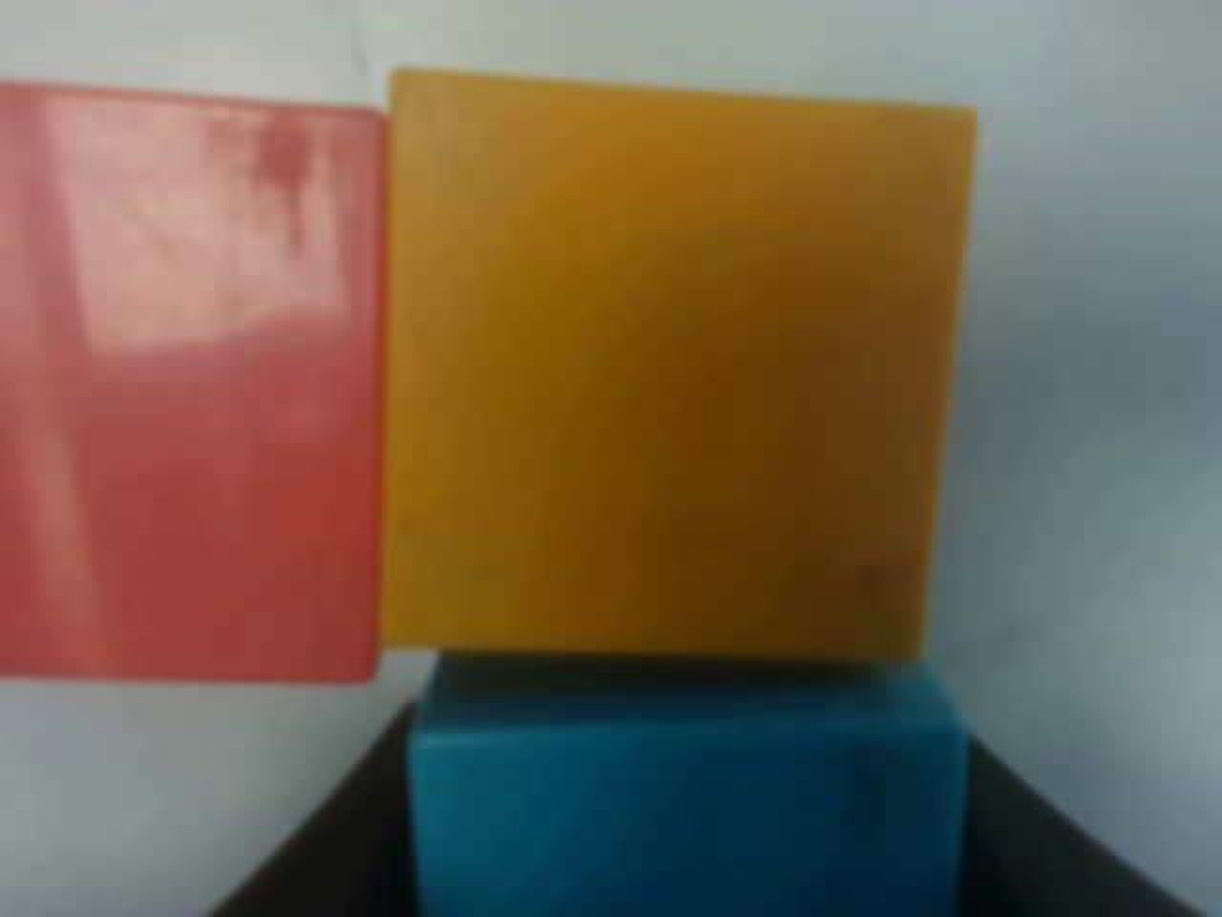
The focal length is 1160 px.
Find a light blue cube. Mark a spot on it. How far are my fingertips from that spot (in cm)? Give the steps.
Where the fingertips would meet: at (639, 750), depth ~ 12.0 cm
Light blue cube: at (686, 801), depth ~ 9.1 cm
Forward = object depth - fingertip depth = 9.1 - 12.0 = -2.9 cm
Right of the fingertips ~ 0.3 cm
Down from the fingertips ~ -0.3 cm
Total distance = sqrt(forward**2 + right**2 + down**2) = sqrt((-2.9)**2 + 0.3**2 + (-0.3)**2) = 2.9 cm
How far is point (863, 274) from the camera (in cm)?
8.1
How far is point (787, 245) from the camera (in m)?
0.080
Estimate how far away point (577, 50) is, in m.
0.112
